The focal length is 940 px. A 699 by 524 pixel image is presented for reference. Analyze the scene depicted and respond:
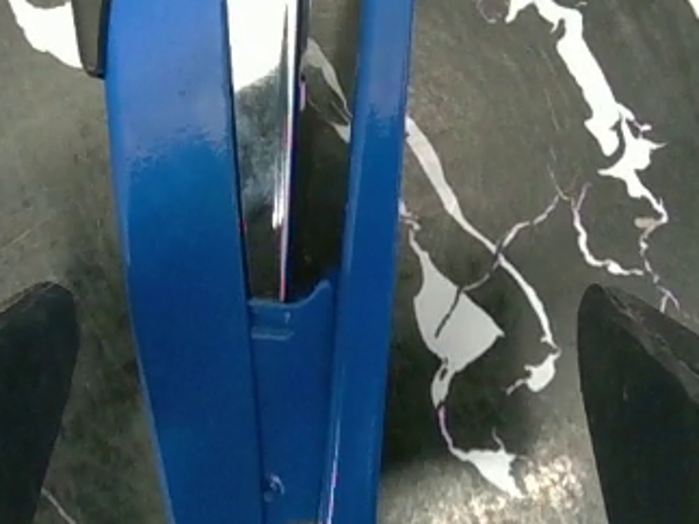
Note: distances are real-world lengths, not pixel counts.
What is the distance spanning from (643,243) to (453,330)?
41 millimetres

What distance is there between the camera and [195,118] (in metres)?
0.148

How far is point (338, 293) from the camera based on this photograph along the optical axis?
153 millimetres

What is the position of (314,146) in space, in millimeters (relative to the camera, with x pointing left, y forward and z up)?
(6, 178, 22)

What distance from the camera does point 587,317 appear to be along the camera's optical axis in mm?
142

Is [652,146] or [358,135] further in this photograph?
[652,146]

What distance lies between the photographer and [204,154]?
149 mm

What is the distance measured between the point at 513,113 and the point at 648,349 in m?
0.080

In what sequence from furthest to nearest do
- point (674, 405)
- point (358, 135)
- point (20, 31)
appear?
point (20, 31), point (358, 135), point (674, 405)

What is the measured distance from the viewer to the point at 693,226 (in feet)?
0.605

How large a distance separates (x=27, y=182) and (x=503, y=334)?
0.311 feet

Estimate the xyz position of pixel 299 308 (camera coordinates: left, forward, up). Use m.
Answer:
(0.008, 0.153, -0.007)

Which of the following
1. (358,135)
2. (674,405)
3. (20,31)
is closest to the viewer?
(674,405)

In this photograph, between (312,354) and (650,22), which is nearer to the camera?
(312,354)

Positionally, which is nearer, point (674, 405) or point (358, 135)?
point (674, 405)

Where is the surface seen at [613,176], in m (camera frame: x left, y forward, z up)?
(-0.052, 0.183, 0.017)

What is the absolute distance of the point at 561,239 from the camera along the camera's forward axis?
7.20 inches

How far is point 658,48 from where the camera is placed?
0.594 feet

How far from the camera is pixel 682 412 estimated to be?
9.9 cm

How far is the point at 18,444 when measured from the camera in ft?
0.419

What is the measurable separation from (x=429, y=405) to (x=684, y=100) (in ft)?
0.257

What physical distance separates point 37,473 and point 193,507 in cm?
2.8
